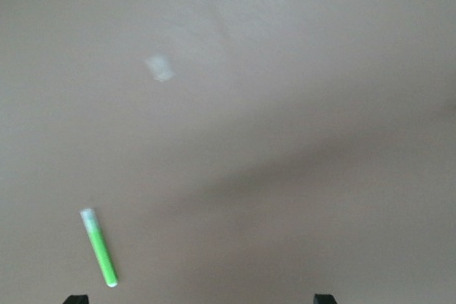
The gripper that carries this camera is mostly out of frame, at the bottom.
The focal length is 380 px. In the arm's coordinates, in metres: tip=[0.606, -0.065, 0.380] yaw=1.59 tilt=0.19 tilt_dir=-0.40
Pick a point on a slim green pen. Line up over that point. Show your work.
Slim green pen: pixel (88, 215)
Spot straight below the gripper: (240, 131)
Error right in the image ≈ -0.223 m
Error up in the image ≈ -0.119 m
Image right, in the arm's axes = (cos(yaw), sin(yaw)) = (cos(1.59), sin(1.59)) = (-0.019, 1.000)
Image up, in the arm's axes = (-sin(yaw), cos(yaw)) = (-1.000, -0.019)
Move = error right × image right + error up × image up = -0.223 × (-0.019, 1.000) + (-0.119) × (-1.000, -0.019) = (0.123, -0.221) m
Goal = tip + move = (0.606, -0.065) + (0.123, -0.221) = (0.729, -0.286) m
Distance to move = √(0.123² + (-0.221)²) = 0.253 m
Lined up before moving (within 0.02 m)? 0.253 ≥ 0.02, so no
